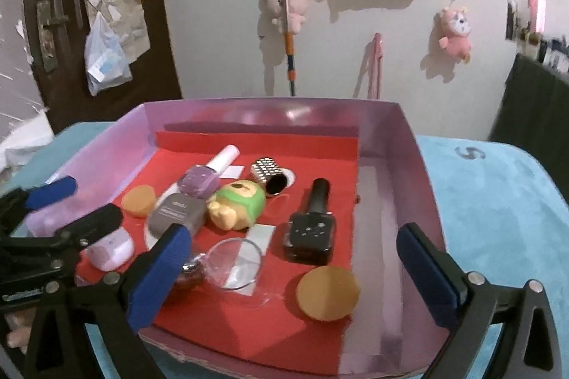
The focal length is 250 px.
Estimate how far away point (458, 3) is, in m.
0.790
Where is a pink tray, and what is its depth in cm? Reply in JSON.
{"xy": [393, 339], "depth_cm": 11.4}
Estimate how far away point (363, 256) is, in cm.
17.1
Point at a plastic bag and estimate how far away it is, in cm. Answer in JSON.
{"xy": [107, 65], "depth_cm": 68.5}
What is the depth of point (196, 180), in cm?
22.6
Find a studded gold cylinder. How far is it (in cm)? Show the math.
Pixel: (268, 175)
Endpoints: (256, 160), (281, 191)
Span in pixels = √((281 - 256)² + (191 - 160)²) = 40 px
True span ≈ 3.7 cm
Depth = focal length · true span / span in pixels = 250 · 3.7 / 40 = 23.1 cm
